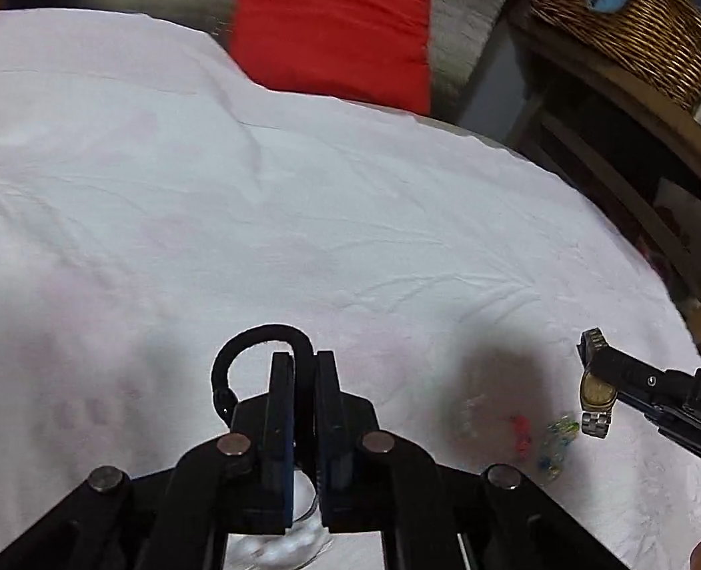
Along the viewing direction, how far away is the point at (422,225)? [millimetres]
383
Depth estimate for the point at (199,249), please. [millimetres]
273
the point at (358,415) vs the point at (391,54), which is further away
point at (391,54)
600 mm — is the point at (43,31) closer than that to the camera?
Yes.
